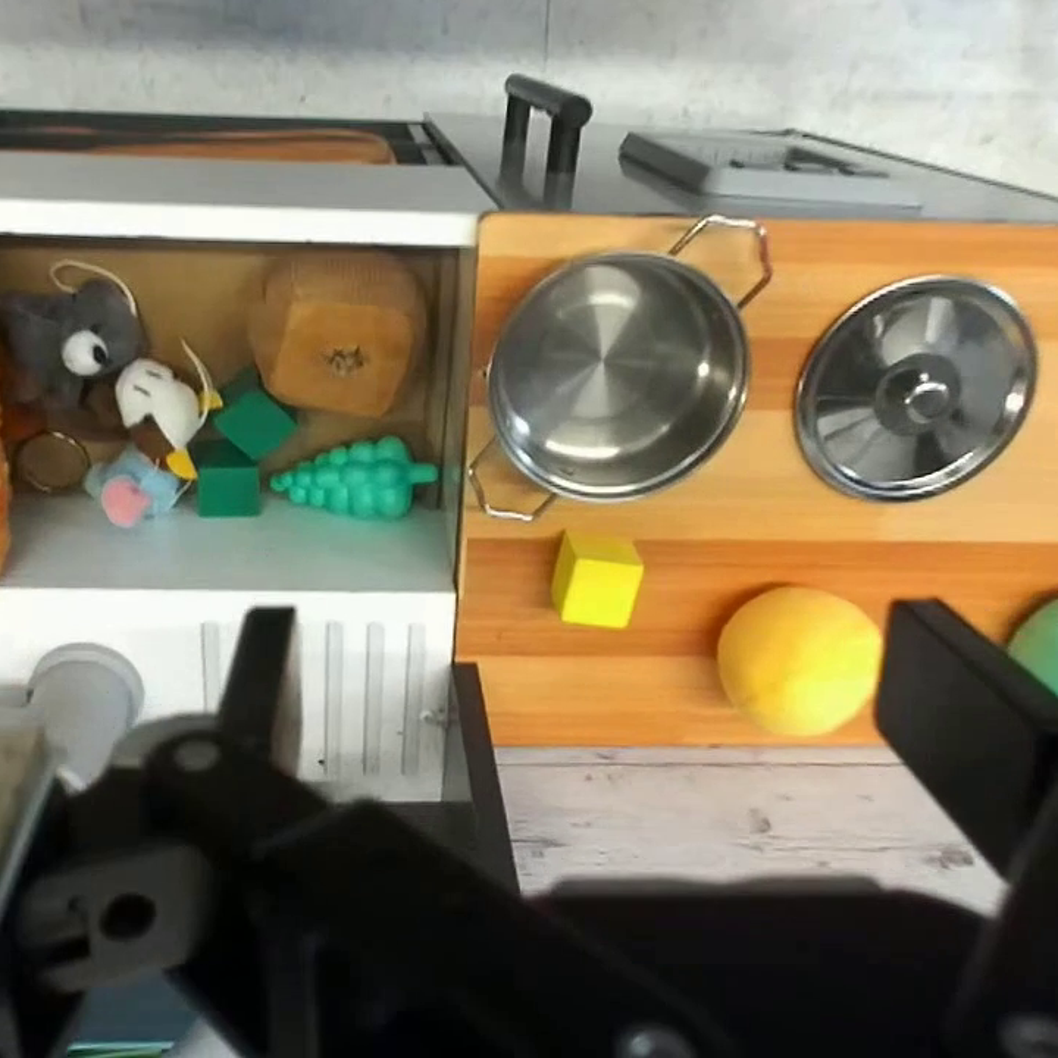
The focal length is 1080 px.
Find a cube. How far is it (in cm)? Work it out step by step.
Location: (597, 579)
Edges: (591, 627), (603, 536)
Size in pixels = sqrt((603 - 591)^2 + (627 - 536)^2) = 92 px
Physical size: about 3.8 cm
Depth = focal length * physical size / size in pixels = 1080 * 3.8 / 92 = 44.6 cm
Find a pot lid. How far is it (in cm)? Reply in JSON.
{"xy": [914, 388], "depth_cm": 43.2}
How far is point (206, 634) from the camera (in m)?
0.47
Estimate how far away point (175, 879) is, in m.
0.11
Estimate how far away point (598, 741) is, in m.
0.50
